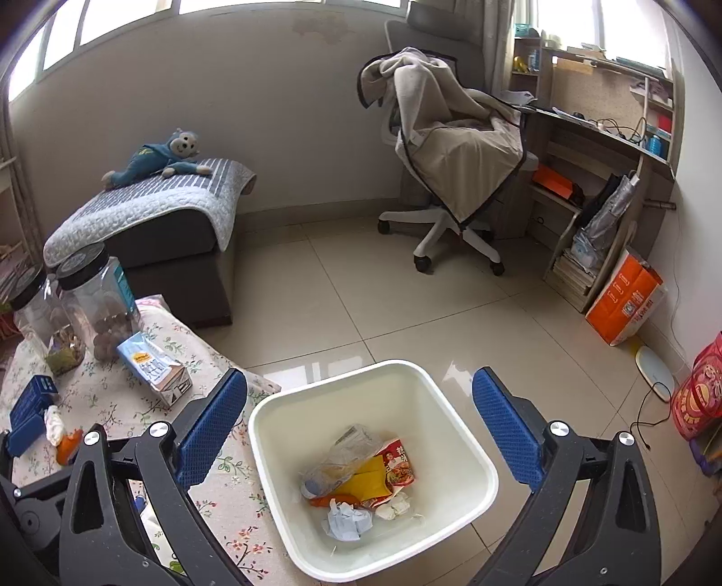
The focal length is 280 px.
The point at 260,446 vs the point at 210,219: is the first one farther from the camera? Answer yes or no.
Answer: no
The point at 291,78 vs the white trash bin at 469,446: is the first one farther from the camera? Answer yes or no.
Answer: yes
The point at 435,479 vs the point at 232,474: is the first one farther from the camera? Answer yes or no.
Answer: yes
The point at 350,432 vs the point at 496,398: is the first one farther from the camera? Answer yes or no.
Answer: yes
